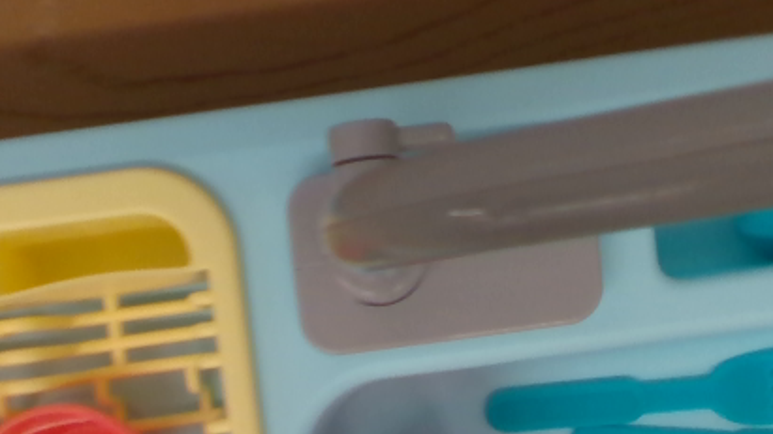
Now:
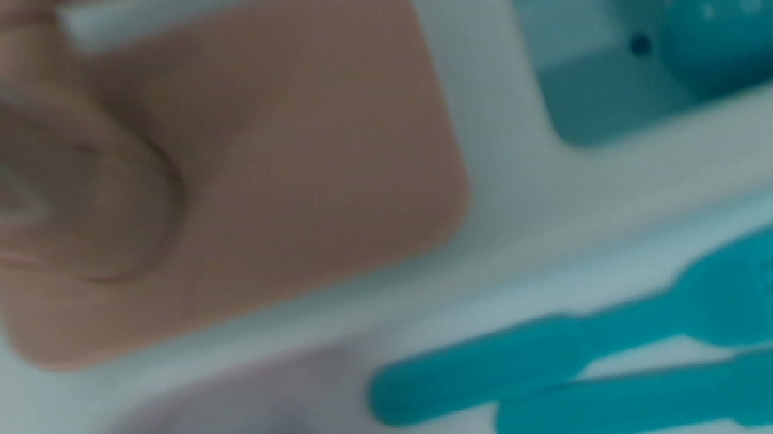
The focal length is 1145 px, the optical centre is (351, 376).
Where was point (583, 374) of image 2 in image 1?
[637, 421]
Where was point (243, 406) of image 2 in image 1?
[400, 396]
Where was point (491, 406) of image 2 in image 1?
[569, 431]
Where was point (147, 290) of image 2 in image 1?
[394, 315]
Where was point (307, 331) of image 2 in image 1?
[477, 358]
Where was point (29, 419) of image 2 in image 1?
[295, 378]
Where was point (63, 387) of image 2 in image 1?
[320, 362]
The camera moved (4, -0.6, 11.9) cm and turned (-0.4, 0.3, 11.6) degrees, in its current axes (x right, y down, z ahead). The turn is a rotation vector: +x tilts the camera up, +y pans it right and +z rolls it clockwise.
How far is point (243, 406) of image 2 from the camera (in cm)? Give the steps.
In image 1: (400, 396)
Lens distortion: small
Corrected for the turn = (400, 396) rotated by (0.4, -0.3, -11.6) degrees = (396, 378)
Disparity in x = 396 - 243 = 153 px
Pixels from centre = 396 - 351 = 45 px
Depth = (focal length * move right - pixels from centre * move ahead) / disparity = (1145 * 4 - 45 * 11.9) / 153 = (4580 - 535.5) / 153 = 4044.5 / 153 = 26.4 cm
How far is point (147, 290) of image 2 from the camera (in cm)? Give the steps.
In image 1: (394, 315)
Lens distortion: small
Corrected for the turn = (394, 315) rotated by (0.4, -0.3, -11.6) degrees = (374, 300)
Disparity in x = 374 - 147 = 227 px
Pixels from centre = 374 - 351 = 23 px
Depth = (focal length * move right - pixels from centre * move ahead) / disparity = (1145 * 4 - 23 * 11.9) / 227 = (4580 - 273.7) / 227 = 4306.3 / 227 = 19.0 cm
